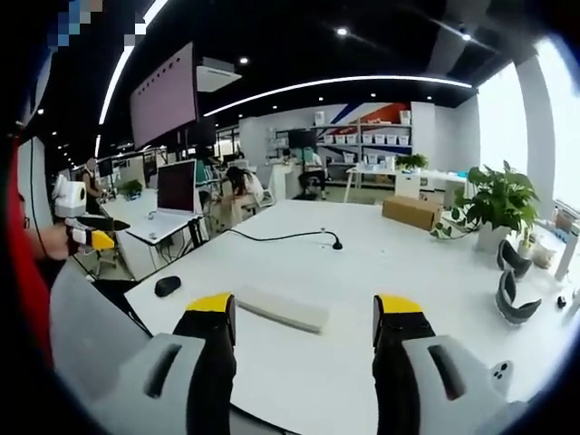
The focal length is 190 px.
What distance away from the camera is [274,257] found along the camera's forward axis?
649mm

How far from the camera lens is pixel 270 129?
648.6 centimetres

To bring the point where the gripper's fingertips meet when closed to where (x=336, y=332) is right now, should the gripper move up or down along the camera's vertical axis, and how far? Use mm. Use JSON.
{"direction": "down", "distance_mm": 198}

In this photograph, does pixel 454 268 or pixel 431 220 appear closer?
pixel 454 268

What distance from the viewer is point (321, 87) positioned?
16.861 ft

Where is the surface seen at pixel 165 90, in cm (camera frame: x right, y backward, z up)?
(-56.6, -53.5, 51.2)

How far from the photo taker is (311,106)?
613.8cm

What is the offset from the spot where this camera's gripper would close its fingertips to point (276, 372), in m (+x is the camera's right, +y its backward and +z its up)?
(-0.052, -0.124, -0.234)

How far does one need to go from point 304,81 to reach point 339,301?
4.953 m

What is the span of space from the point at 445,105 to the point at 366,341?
6448mm

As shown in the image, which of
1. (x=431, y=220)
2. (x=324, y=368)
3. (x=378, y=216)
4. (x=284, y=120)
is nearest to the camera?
(x=324, y=368)

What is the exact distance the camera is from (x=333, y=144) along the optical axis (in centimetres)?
599.0

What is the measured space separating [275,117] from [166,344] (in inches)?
291.54

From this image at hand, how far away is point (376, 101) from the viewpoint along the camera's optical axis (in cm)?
508.2

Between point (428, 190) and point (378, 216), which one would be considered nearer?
point (378, 216)

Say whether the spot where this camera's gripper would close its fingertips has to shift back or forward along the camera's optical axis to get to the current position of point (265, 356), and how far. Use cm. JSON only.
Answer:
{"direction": "forward", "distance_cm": 16.0}

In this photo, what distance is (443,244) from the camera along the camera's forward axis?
61.7 cm

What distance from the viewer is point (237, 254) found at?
678 millimetres

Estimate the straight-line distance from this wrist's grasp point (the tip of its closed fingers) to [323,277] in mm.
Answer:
430

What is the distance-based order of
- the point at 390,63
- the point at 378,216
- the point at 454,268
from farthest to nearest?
the point at 390,63
the point at 378,216
the point at 454,268

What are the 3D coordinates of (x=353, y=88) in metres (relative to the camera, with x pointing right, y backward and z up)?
(1.705, -4.985, 3.889)

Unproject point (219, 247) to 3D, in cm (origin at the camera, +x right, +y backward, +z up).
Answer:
(-32.9, -73.3, -14.9)

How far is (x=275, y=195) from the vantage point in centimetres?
410.6

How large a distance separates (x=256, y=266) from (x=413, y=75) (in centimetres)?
476.2

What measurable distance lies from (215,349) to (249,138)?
7.165m

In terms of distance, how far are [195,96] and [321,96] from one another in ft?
21.384

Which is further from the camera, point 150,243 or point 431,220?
point 431,220
